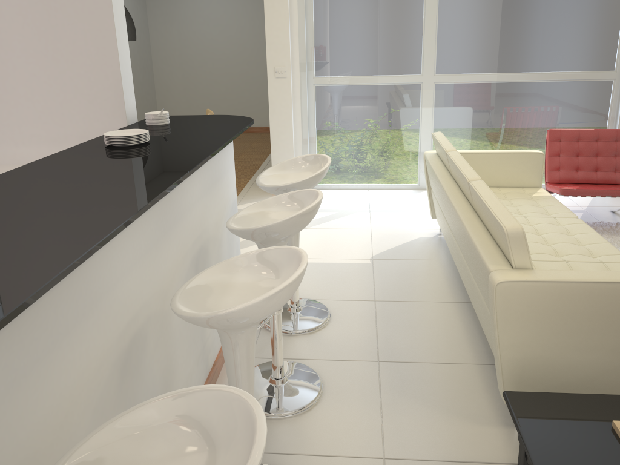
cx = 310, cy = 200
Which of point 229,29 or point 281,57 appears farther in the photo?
point 229,29

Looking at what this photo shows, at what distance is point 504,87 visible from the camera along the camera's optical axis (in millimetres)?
5724

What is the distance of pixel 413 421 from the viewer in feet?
7.99

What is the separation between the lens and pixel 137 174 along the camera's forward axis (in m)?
2.00

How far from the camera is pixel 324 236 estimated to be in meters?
4.74

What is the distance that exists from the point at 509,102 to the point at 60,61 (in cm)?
447

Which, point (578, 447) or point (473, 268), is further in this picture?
point (473, 268)

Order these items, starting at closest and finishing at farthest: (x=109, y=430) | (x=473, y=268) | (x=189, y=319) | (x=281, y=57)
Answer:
(x=109, y=430), (x=189, y=319), (x=473, y=268), (x=281, y=57)

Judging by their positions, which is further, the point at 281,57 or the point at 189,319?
the point at 281,57

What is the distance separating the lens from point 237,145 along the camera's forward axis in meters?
8.99

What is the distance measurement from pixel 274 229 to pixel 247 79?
815cm

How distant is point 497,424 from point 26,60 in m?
3.17

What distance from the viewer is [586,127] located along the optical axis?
5.77 meters

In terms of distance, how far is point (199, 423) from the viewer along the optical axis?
112 centimetres

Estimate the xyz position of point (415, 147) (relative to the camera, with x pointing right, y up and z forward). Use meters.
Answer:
(1.17, 0.60, 5.99)

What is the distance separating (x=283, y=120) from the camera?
19.3 ft

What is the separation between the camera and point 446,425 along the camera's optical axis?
240 cm

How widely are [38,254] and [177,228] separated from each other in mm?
958

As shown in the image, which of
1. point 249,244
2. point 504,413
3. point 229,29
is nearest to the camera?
point 504,413

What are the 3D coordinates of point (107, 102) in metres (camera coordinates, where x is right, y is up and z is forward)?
(-1.19, 0.58, 3.15)

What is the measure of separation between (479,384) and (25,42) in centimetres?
312

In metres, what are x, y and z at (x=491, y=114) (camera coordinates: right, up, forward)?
(1.97, 0.94, 5.82)

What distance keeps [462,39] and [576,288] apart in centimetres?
410
